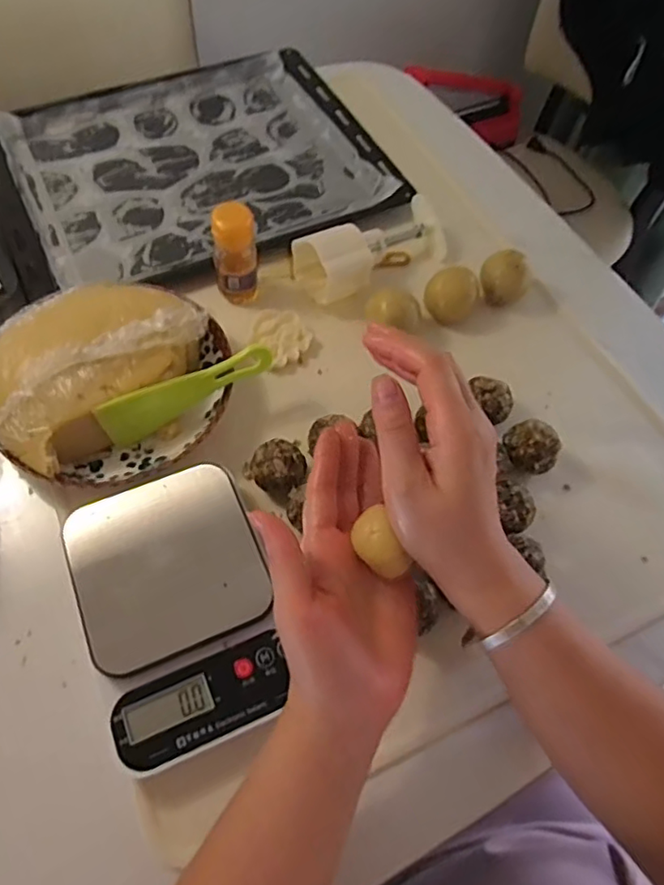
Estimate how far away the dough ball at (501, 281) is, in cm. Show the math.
Endpoints: (504, 249), (504, 306)
True size ≈ 5.5 cm
Size in pixels = 306 - 249 = 57 px
Focal length ≈ 590 px
Distance = focal length · true size / size in pixels = 590 · 5.5 / 57 = 56.9 cm
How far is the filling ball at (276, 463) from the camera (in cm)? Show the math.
Endpoints: (244, 467), (308, 467)
True size ≈ 4.9 cm
Size in pixels = 308 - 244 = 64 px
Distance = focal length · true size / size in pixels = 590 · 4.9 / 64 = 45.2 cm
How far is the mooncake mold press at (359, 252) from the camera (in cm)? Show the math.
Endpoints: (294, 280), (440, 225)
True size ≈ 14.8 cm
Size in pixels = √((440 - 294)² + (280 - 225)²) = 156 px
Distance = focal length · true size / size in pixels = 590 · 14.8 / 156 = 56.0 cm
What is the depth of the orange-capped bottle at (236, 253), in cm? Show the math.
Endpoints: (230, 201), (241, 304)
True size ≈ 9.3 cm
Size in pixels = √((241 - 230)² + (304 - 201)²) = 104 px
Distance = focal length · true size / size in pixels = 590 · 9.3 / 104 = 52.8 cm
